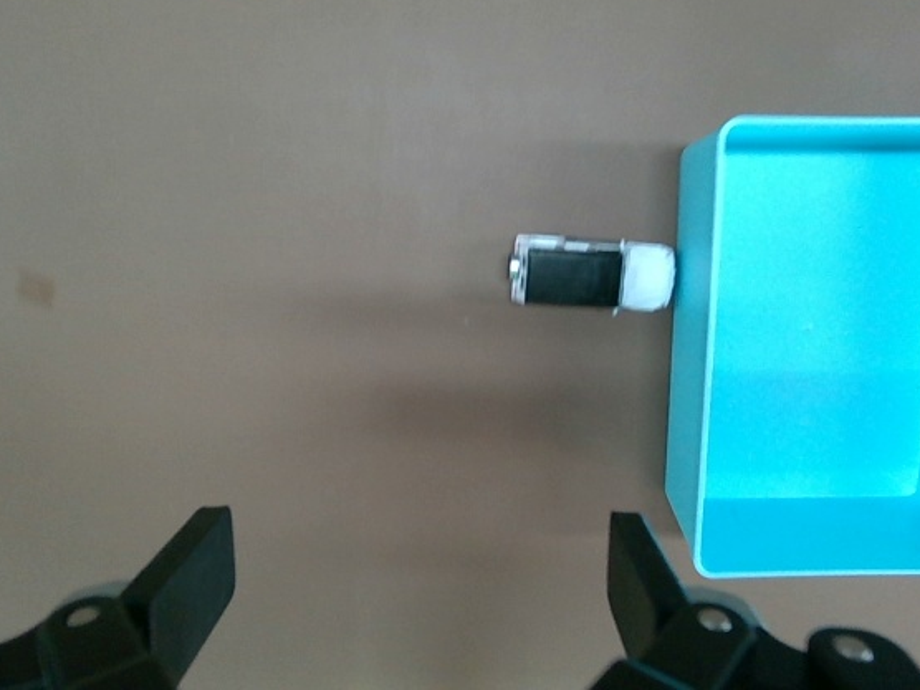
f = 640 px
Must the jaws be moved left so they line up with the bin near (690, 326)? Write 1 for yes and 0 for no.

0

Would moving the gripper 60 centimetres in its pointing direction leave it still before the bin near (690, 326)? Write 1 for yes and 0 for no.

0

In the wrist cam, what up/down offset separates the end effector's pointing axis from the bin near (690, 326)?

up by 0.1 centimetres

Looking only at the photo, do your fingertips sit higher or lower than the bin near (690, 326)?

lower

